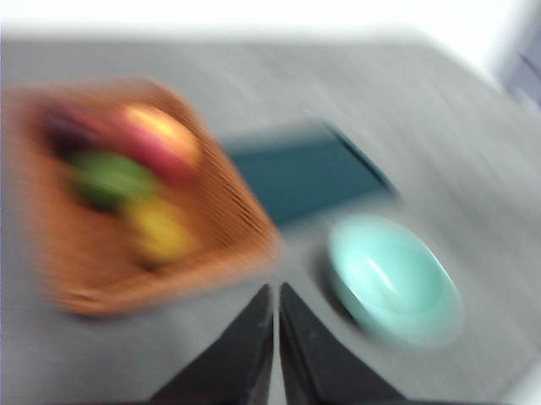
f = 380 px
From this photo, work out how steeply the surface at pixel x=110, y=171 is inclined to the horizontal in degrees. 11
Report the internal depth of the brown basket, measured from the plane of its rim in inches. 2.4
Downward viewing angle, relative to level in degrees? 43
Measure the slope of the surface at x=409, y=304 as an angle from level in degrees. 48
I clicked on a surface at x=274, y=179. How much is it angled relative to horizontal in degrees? 2
